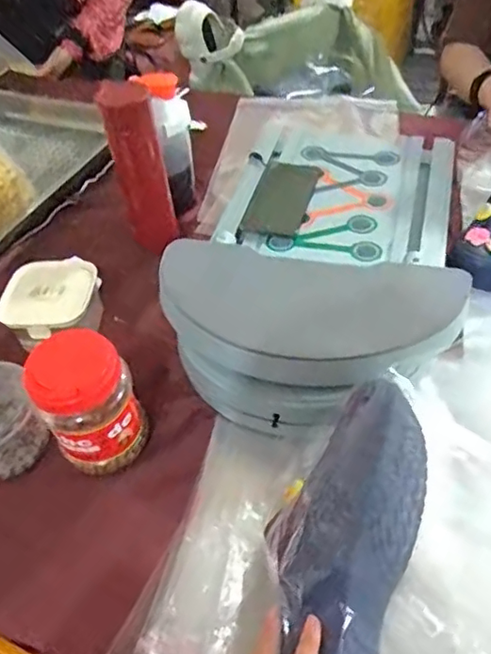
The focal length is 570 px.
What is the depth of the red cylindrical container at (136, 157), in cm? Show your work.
Edges: (115, 81), (162, 252)
Real size ≈ 24.4 cm
Size in the image = √((162 - 115)² + (252 - 81)²) = 177 px
Distance = focal length · real size / size in the image = 570 · 24.4 / 177 = 78.6 cm
